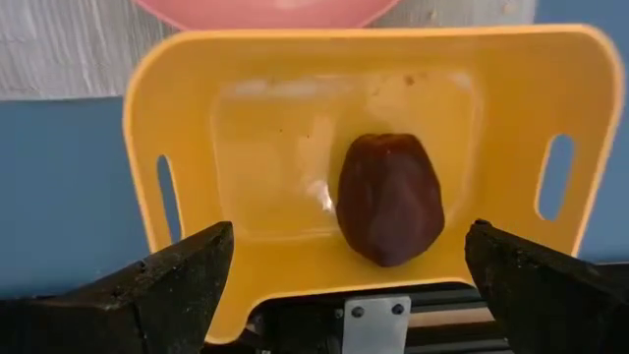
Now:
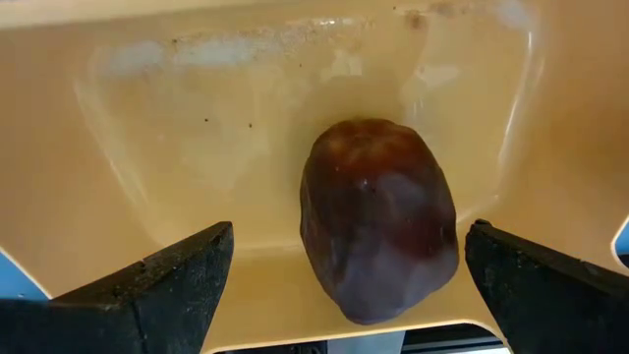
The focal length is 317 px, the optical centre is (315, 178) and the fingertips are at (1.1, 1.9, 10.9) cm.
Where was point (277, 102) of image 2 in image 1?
[326, 123]
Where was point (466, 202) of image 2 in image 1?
[449, 200]
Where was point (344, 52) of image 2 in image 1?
[369, 95]
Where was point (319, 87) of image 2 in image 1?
[353, 115]
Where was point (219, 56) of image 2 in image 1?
[296, 92]
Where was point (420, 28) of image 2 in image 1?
[412, 85]
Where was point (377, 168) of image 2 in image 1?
[395, 147]
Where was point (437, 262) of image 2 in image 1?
[432, 219]
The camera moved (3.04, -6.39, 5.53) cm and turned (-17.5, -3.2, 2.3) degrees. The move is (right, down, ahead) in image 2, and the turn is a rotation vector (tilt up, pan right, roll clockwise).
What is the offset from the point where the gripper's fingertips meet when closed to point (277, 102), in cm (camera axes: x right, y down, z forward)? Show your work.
Match in image 1: (326, 123)
Lens distortion: small
With the camera's turn undone = (326, 123) rotated by (17.5, 3.2, -2.3) degrees = (342, 13)
Disparity in y = 13 - 102 = -89 px
Pixels from centre = 13 - 178 = -165 px
Depth = (focal length · move down - pixels from centre · move ahead) / disparity = (317 · (-6.39) - (-165) · 5.53) / (-89) = (-2025.63 - (-912.45)) / (-89) = -1113.18 / (-89) = 12.5 cm
Right of the camera = (x - centre x) · depth / focal length = (277 - 315) · 12.5 / 317 = -1.5 cm
Down from the camera = (y - centre y) · depth / focal length = (102 - 178) · 12.5 / 317 = -3.0 cm
From the fingertips = (right, down, depth) - fingertips = (-1.5, -3.0, 12.5) - (1.1, 1.9, 10.9) = (-2.6, -4.9, 1.6) cm
Between the fingers? no
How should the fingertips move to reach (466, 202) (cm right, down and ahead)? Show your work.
Match in image 1: (449, 200)
Lens distortion: small
With the camera's turn undone = (449, 200) rotated by (17.5, 3.2, -2.3) degrees = (474, 95)
Disparity in y = 95 - 202 = -107 px
Pixels from centre = 95 - 178 = -83 px
Depth = (focal length · move down - pixels from centre · move ahead) / disparity = (317 · (-6.39) - (-83) · 5.53) / (-107) = (-2025.63 - (-458.99)) / (-107) = -1566.64 / (-107) = 14.6 cm
Right of the camera = (x - centre x) · depth / focal length = (466 - 315) · 14.6 / 317 = 7.0 cm
Down from the camera = (y - centre y) · depth / focal length = (202 - 178) · 14.6 / 317 = 1.1 cm
From the fingertips = (right, down, depth) - fingertips = (7.0, 1.1, 14.6) - (1.1, 1.9, 10.9) = (5.9, -0.8, 3.7) cm
Between the fingers? no
